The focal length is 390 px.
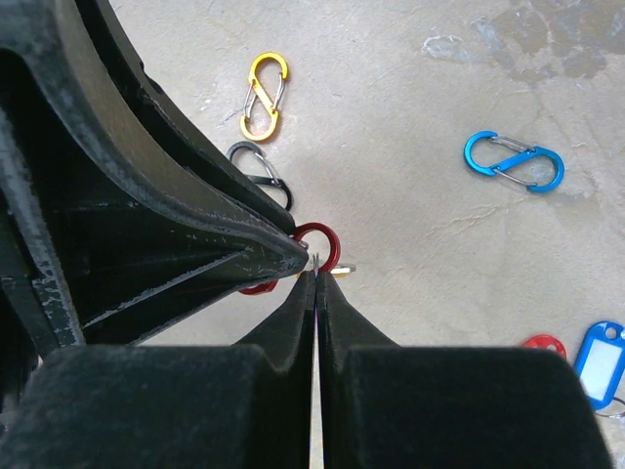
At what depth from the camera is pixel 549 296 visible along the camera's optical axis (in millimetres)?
206

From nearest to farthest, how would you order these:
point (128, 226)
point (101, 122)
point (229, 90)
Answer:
point (101, 122)
point (128, 226)
point (229, 90)

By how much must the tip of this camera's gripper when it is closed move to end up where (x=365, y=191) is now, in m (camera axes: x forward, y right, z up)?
(0.070, 0.028, 0.043)

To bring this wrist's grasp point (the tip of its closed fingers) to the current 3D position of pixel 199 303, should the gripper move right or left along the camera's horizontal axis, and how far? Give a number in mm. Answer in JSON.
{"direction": "left", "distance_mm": 38}

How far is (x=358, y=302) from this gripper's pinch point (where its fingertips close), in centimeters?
8.1

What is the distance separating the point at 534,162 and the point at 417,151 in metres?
0.06

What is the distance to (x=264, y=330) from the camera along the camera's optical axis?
8.9 centimetres

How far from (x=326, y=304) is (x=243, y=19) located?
197 mm

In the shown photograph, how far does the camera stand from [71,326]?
0.291 feet

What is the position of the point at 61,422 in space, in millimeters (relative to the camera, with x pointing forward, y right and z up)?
(31, -21, -15)

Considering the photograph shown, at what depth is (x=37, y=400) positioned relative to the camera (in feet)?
0.10

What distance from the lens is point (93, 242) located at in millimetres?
91

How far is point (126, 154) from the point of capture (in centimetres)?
6.2

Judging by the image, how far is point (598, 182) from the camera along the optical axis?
199 mm

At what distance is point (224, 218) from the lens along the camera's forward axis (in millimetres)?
97

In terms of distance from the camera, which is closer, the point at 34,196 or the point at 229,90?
the point at 34,196

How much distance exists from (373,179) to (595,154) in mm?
116

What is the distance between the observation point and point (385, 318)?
0.22 meters

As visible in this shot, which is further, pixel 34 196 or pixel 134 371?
pixel 34 196

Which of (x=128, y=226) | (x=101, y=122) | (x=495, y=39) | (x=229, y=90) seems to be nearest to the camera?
(x=101, y=122)

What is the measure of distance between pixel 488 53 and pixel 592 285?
0.14 metres

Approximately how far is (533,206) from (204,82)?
20.3 cm

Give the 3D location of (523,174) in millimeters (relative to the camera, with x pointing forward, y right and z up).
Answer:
(205, 110, 35)

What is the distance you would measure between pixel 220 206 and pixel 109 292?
3.6cm

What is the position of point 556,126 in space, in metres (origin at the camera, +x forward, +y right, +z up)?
(0.201, 0.126, 0.060)

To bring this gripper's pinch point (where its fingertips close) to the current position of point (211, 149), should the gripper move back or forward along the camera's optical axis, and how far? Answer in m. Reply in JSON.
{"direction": "back", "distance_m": 0.035}

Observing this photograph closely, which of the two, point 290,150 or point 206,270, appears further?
point 290,150
